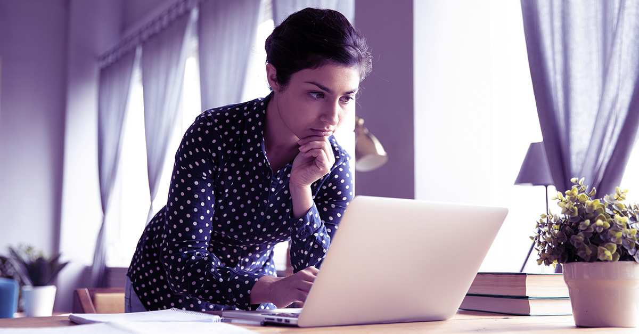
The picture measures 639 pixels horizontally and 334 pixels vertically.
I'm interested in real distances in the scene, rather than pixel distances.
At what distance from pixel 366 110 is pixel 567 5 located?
960mm

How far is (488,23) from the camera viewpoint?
246 centimetres

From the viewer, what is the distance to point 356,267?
782mm

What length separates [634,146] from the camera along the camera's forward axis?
174 centimetres

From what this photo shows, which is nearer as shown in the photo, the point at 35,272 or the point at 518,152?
the point at 518,152

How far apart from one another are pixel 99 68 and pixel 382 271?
5.57 meters

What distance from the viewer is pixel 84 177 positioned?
559 centimetres

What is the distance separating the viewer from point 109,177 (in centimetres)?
524

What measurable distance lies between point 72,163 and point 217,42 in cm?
249

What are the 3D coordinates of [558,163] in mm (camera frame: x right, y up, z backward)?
(801, 12, -1889)

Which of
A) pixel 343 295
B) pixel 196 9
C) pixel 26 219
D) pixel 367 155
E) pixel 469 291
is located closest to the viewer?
pixel 343 295

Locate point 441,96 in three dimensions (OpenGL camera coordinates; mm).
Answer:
(525, 304, -2424)

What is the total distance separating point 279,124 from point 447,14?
55.3 inches

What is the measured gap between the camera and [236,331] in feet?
2.40

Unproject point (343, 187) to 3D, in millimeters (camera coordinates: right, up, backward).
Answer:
(57, -50, -1368)

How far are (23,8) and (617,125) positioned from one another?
5.50 meters

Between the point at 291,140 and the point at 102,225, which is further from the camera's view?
the point at 102,225

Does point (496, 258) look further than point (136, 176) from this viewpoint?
No

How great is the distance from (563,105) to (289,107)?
112cm

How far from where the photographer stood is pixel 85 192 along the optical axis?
5613mm

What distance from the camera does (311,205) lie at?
4.12 feet

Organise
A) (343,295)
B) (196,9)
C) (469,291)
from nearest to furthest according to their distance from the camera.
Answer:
(343,295) → (469,291) → (196,9)

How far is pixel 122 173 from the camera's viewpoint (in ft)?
17.9
